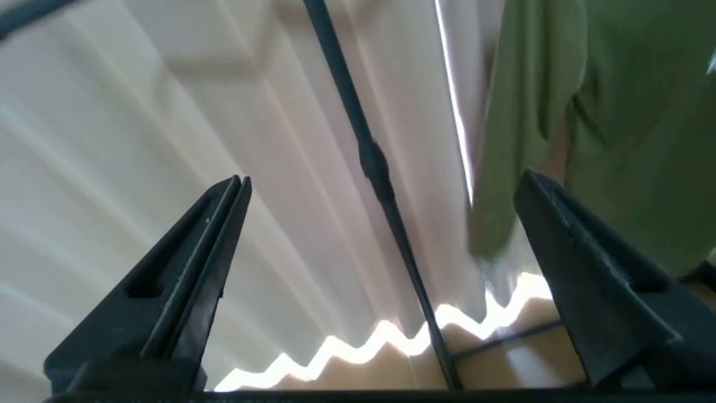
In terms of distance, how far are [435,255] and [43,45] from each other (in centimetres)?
87.3

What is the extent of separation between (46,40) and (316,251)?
59.1 cm

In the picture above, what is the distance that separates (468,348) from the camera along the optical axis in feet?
3.48

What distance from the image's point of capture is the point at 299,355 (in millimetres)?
1167

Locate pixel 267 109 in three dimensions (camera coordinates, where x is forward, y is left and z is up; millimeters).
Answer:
(615, 144, 153)

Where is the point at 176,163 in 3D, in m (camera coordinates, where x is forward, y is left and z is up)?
(0.664, 0.323, 0.066)

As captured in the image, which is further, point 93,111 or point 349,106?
point 93,111

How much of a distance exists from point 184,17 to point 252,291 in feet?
2.14

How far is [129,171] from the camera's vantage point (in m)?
0.65

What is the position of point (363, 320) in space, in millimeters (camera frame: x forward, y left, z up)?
(1095, -27, -361)

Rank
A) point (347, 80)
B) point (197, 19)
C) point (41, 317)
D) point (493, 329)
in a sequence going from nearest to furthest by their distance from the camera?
1. point (347, 80)
2. point (197, 19)
3. point (41, 317)
4. point (493, 329)

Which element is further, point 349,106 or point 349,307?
point 349,307

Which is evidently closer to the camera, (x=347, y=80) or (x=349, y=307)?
(x=347, y=80)

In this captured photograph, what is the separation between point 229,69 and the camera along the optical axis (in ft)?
1.82

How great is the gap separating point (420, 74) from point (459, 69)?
2.49 inches

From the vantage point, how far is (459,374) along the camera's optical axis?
1.03 metres

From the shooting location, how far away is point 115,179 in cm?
65.6

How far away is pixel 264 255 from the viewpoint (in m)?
0.86

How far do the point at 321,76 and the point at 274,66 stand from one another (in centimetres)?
7.3

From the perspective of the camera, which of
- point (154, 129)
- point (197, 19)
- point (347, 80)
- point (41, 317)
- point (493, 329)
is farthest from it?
point (493, 329)

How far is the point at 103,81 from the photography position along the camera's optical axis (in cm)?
54.9

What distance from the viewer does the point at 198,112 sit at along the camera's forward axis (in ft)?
1.88

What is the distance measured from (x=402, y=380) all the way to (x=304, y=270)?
491 mm
